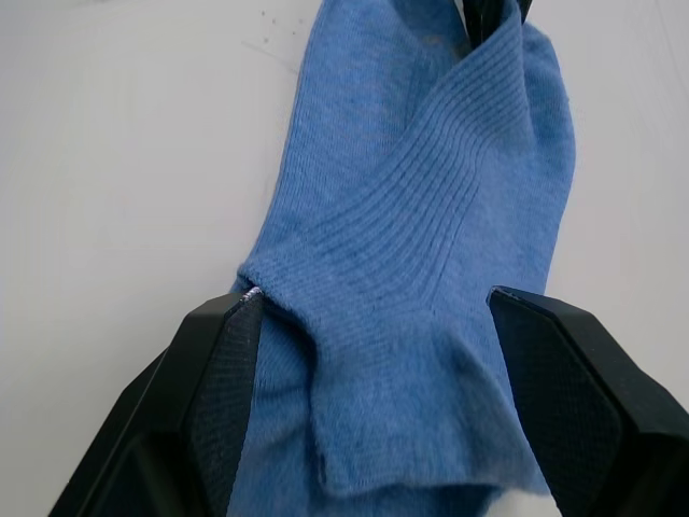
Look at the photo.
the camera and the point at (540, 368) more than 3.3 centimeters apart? yes
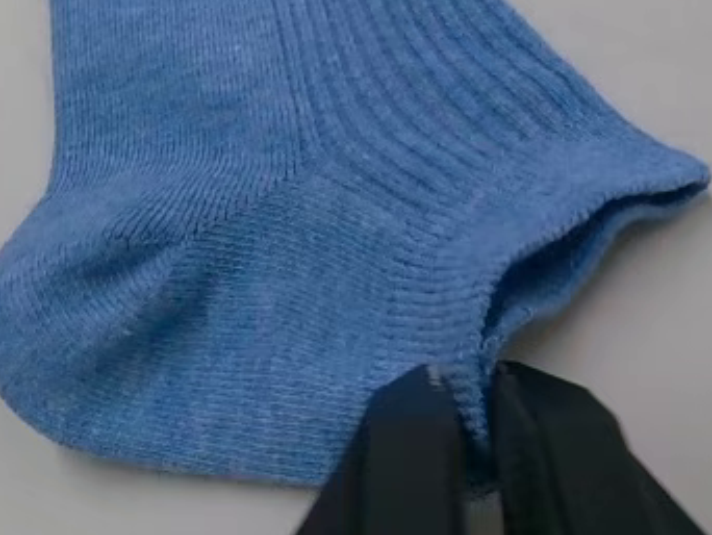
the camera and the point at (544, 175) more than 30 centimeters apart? no
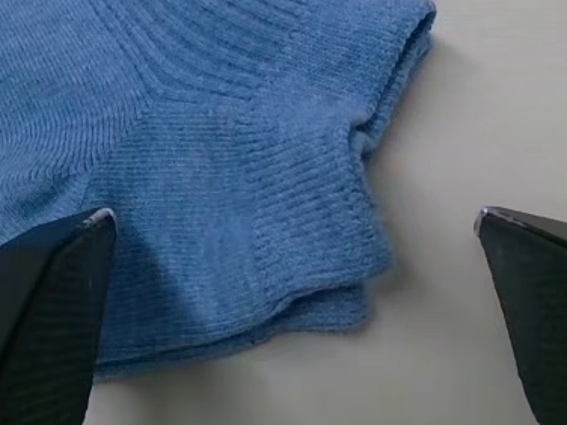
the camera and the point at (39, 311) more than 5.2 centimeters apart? yes
